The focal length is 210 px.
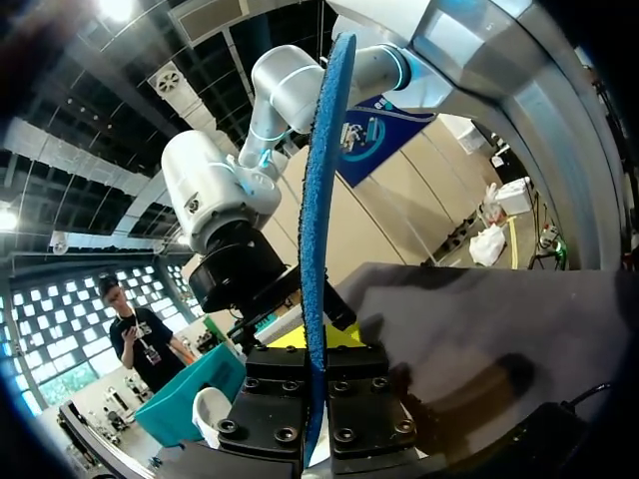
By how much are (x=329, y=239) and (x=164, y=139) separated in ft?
16.027

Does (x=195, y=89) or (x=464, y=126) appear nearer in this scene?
(x=464, y=126)

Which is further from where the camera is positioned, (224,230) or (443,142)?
(443,142)

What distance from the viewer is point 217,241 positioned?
8.22 inches

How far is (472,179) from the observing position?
202.9 cm

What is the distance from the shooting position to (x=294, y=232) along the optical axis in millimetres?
2259

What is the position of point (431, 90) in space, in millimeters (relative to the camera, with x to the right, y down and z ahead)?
(251, -339, 319)

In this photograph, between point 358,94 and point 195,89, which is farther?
point 195,89

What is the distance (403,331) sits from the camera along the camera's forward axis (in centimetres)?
31.0

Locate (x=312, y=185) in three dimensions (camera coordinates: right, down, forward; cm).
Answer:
(-0.2, -1.8, 6.3)

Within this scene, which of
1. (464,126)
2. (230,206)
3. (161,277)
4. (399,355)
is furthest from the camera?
(161,277)

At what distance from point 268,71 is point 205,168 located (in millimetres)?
238

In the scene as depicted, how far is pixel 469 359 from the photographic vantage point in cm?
16.0

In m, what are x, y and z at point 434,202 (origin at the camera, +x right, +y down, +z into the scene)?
(1.344, -0.489, 2.122)

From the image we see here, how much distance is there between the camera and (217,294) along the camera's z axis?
146 mm

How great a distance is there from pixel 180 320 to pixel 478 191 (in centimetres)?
850.7

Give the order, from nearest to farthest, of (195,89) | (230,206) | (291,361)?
(291,361)
(230,206)
(195,89)

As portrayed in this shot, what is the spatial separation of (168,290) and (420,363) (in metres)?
8.288

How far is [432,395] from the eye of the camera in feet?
0.511

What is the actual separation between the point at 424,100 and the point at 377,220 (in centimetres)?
179.2

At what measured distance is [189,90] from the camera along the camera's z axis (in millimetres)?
2989

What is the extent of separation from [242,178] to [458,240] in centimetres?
243.6

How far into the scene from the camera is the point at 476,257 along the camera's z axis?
4.532ft
